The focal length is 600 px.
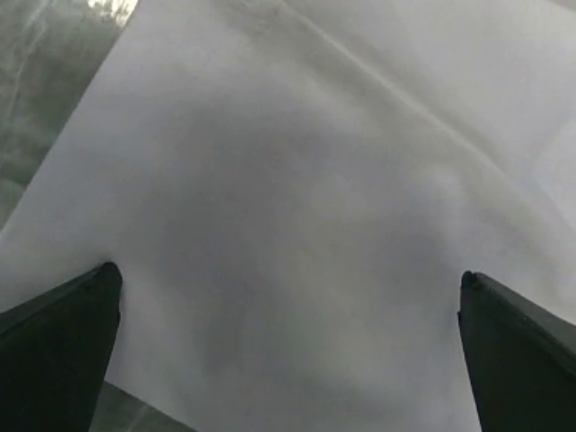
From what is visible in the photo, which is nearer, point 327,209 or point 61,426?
point 61,426

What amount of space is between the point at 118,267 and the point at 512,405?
0.098 meters

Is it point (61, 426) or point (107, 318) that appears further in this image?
point (107, 318)

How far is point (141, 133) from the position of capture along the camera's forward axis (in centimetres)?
14.7

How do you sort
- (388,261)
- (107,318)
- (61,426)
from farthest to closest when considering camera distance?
(388,261) > (107,318) > (61,426)

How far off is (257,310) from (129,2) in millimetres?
85

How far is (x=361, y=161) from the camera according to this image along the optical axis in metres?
0.158

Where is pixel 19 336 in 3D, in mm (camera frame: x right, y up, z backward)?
(-46, -20, -103)

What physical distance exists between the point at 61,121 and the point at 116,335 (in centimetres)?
5.6

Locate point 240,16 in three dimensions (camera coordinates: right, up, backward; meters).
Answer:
(-0.011, 0.048, -0.143)

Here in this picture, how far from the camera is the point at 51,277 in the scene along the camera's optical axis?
149mm

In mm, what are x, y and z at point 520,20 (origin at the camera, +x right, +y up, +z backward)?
(67, 56, -168)

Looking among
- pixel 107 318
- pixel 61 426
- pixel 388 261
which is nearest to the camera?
pixel 61 426

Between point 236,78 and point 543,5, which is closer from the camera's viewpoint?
point 236,78

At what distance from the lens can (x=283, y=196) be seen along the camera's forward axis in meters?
0.158

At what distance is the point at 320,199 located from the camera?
0.525 feet

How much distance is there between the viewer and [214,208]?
0.156m

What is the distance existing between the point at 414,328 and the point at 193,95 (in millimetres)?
90

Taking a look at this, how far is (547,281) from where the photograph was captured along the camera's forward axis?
0.581 ft

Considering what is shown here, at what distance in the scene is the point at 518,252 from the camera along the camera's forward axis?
0.566 ft

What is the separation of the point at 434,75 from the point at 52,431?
0.124 meters

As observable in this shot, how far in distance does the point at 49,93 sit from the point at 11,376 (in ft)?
0.231

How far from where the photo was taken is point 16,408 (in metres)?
0.102
